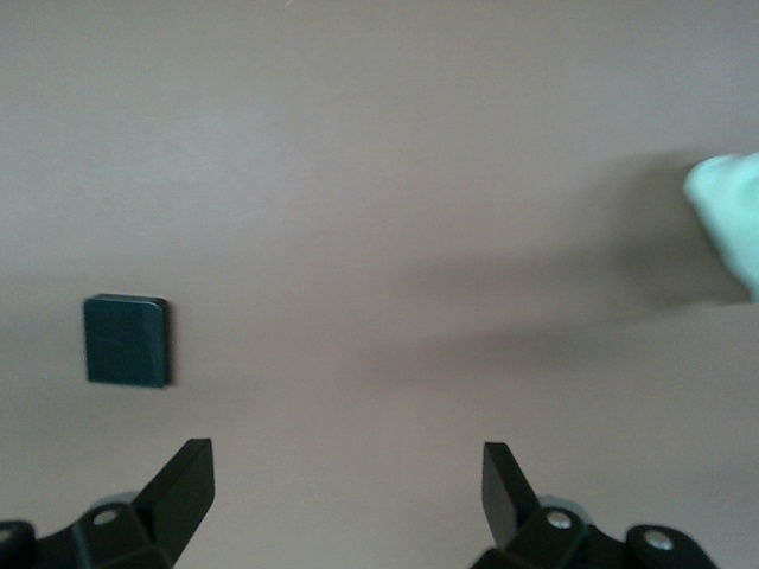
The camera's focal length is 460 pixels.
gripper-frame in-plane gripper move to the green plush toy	right 270mm, up 115mm
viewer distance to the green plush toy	343mm
